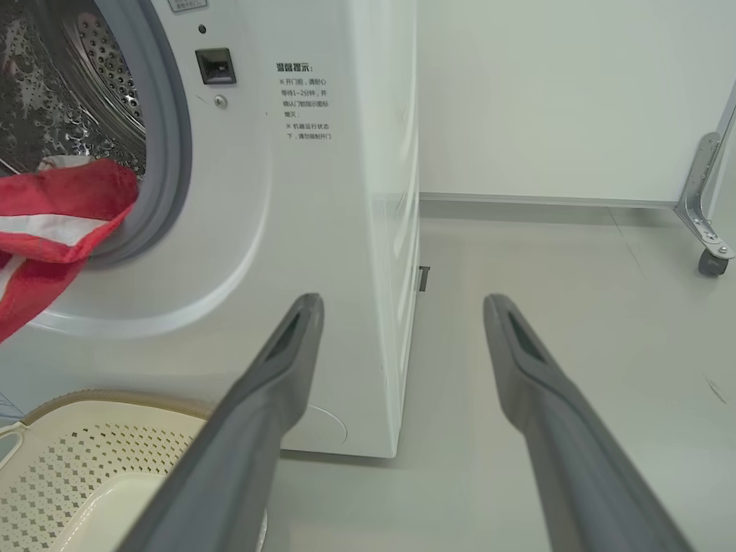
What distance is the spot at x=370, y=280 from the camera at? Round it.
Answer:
Around 33 centimeters
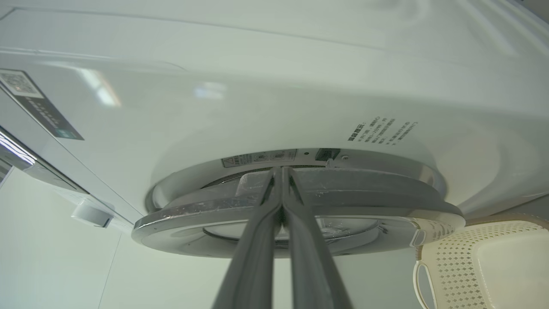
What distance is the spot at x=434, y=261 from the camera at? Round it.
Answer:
Around 42 centimeters
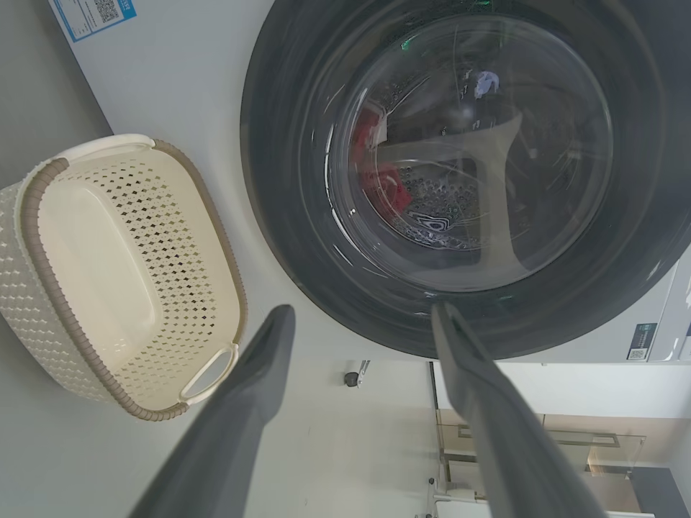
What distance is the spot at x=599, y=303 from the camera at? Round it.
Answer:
Around 35 centimeters
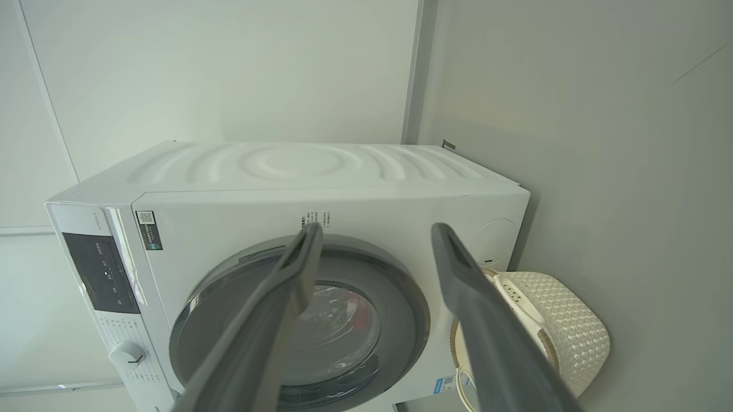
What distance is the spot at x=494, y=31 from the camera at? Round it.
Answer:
Around 66 centimeters
